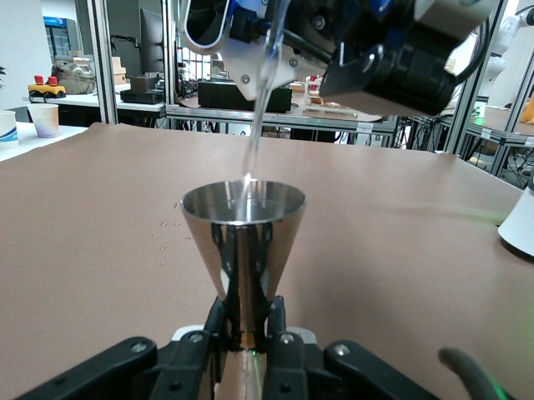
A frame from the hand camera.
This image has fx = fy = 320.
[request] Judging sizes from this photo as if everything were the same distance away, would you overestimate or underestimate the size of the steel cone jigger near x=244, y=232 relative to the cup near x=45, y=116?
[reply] overestimate
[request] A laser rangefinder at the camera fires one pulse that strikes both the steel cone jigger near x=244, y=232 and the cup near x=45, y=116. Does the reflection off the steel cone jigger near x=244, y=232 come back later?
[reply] no
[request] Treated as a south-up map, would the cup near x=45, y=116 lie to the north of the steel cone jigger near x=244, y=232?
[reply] no
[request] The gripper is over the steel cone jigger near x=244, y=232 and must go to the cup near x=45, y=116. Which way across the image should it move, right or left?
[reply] left
